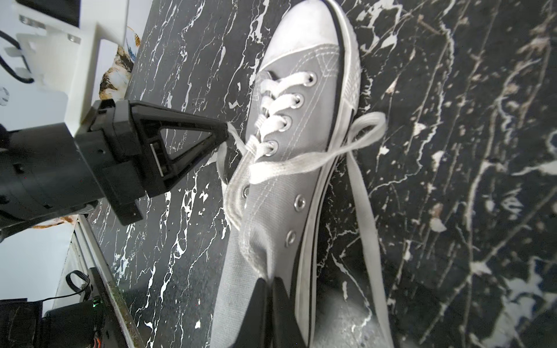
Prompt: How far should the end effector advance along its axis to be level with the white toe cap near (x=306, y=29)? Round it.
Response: Approx. 10 cm.

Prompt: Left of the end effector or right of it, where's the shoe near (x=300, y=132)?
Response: Right.

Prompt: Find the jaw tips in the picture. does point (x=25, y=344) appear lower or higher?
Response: Lower.

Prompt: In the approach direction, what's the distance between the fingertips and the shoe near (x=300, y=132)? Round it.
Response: Approx. 5 cm.

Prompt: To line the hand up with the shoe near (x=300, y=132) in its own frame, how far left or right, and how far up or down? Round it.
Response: 1 cm right and 6 cm up.

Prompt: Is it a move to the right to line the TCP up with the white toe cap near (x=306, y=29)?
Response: Yes.

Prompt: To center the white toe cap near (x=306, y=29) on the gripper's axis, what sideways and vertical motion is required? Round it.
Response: 2 cm right and 11 cm up.

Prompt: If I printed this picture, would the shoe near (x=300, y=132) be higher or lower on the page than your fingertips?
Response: Higher.

